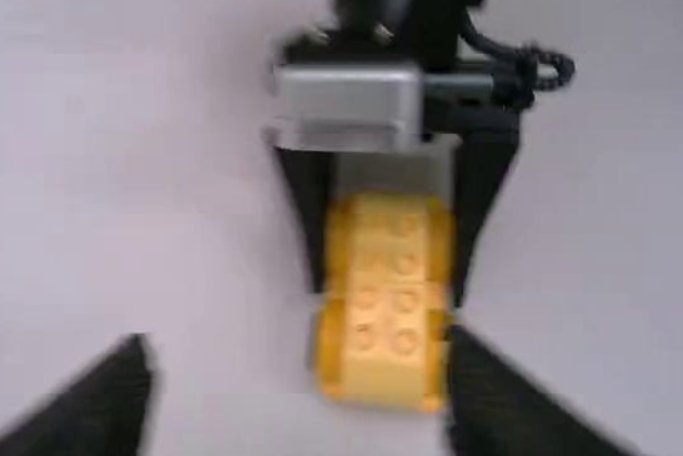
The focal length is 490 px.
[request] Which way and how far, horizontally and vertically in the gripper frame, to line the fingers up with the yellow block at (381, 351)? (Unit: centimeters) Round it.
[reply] To line the gripper up with the yellow block at (381, 351) in its own frame, it should move 4cm right and 8cm down.
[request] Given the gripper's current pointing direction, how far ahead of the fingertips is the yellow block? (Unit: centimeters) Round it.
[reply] The forward offset of the yellow block from the gripper's fingertips along the gripper's pointing direction is 8cm.
